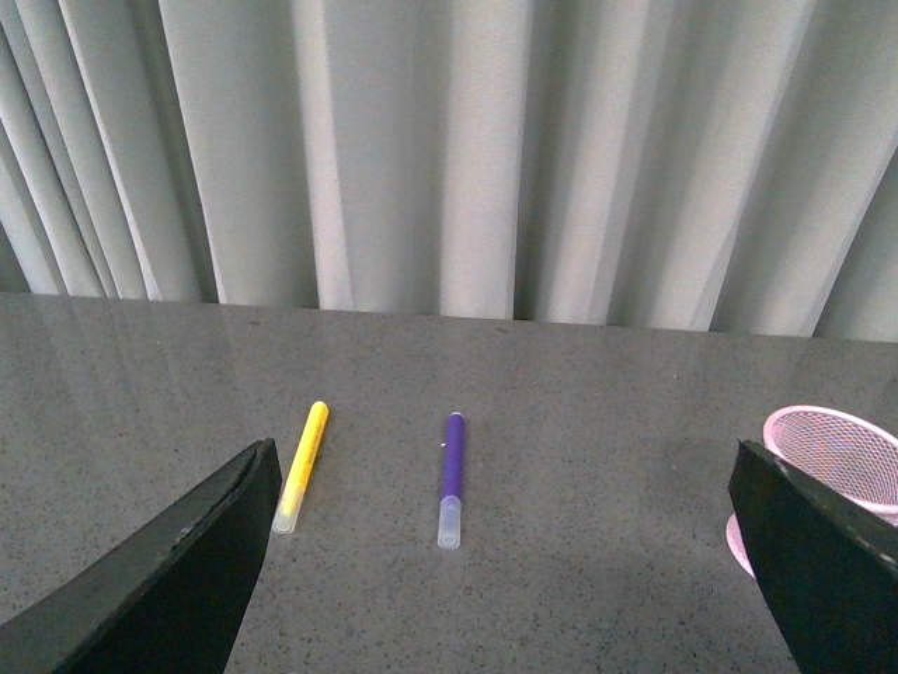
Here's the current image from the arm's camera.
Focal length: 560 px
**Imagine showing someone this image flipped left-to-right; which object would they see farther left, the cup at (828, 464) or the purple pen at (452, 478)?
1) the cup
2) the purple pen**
1

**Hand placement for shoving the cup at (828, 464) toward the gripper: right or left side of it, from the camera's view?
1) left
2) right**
2

